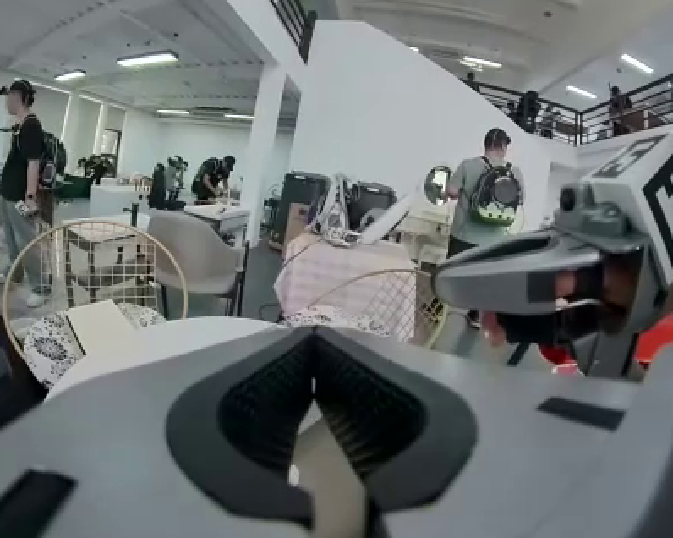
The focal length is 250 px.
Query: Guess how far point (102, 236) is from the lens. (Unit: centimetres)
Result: 118.1 centimetres
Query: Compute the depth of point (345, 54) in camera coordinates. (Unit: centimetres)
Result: 295.4 centimetres
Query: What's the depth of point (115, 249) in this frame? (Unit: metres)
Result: 1.325 metres
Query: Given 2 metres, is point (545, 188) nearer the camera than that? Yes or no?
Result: no
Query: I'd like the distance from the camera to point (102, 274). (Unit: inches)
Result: 48.7 inches
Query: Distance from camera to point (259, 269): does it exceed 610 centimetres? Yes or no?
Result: no
